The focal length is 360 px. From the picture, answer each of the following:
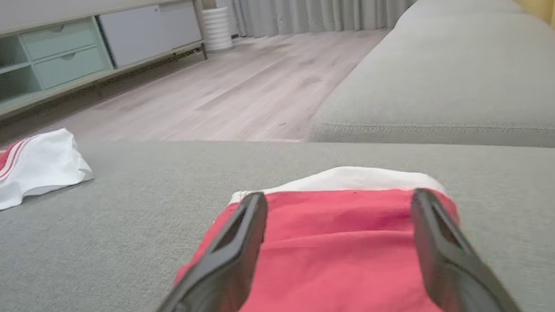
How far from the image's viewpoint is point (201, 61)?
3.150m

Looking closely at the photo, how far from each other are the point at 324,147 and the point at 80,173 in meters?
0.278

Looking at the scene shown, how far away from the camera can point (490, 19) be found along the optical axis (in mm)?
1113

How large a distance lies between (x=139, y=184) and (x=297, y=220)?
24.6 cm

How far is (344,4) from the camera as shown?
3545 mm

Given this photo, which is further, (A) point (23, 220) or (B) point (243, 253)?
(A) point (23, 220)

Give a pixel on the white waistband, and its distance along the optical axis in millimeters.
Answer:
(341, 180), 243 millimeters

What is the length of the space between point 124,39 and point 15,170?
221.9 centimetres

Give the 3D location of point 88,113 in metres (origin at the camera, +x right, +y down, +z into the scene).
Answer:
(-1.052, -0.238, 2.218)

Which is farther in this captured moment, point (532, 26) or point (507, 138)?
point (532, 26)

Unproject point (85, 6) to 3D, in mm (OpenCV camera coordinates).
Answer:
(-1261, -989, 2632)

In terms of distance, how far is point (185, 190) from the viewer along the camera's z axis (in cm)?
37.9

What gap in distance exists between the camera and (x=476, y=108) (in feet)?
1.731

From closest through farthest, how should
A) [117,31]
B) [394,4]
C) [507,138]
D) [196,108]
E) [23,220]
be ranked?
[23,220], [507,138], [196,108], [117,31], [394,4]

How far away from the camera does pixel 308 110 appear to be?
169.6 cm

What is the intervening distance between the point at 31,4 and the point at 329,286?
9.110 feet

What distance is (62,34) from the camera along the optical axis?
2.149 m

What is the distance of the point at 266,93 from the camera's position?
2046 millimetres
